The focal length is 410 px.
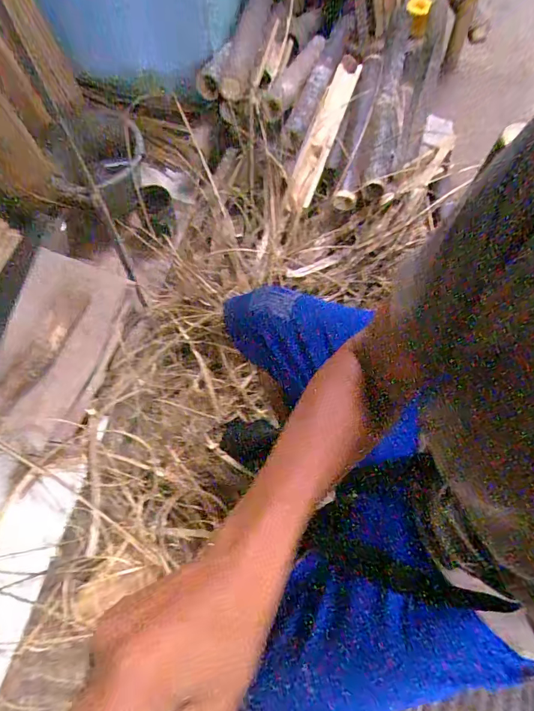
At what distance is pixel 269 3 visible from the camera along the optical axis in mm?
1057

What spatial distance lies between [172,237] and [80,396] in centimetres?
46.3

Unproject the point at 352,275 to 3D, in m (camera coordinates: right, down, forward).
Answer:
(0.212, -0.199, 1.007)

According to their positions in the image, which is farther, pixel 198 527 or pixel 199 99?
pixel 199 99

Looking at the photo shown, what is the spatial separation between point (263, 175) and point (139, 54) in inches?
14.53

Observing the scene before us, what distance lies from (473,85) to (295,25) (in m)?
0.517

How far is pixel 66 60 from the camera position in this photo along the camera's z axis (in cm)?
72.4

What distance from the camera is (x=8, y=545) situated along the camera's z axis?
84.6 cm

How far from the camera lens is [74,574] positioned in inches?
32.65

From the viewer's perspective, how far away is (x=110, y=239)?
3.372 ft

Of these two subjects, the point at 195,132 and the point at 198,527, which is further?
the point at 195,132

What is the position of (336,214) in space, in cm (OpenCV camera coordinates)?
(17.5, -35.6, 102.5)

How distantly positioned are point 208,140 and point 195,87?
0.152m

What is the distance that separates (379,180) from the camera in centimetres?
100.8

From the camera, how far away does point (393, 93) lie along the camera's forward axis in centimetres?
108.6

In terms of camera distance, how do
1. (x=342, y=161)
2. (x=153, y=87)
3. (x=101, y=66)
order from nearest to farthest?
(x=101, y=66) → (x=153, y=87) → (x=342, y=161)

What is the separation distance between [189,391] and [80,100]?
0.678 metres

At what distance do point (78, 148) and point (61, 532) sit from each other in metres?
0.914

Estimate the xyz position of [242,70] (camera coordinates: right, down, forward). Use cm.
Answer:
(-7.1, -81.4, 115.8)

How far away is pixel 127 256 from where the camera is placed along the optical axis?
3.496 ft

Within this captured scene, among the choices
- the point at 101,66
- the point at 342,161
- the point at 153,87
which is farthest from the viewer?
the point at 342,161

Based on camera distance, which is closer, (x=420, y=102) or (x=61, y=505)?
(x=61, y=505)

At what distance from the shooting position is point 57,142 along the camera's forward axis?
3.211ft
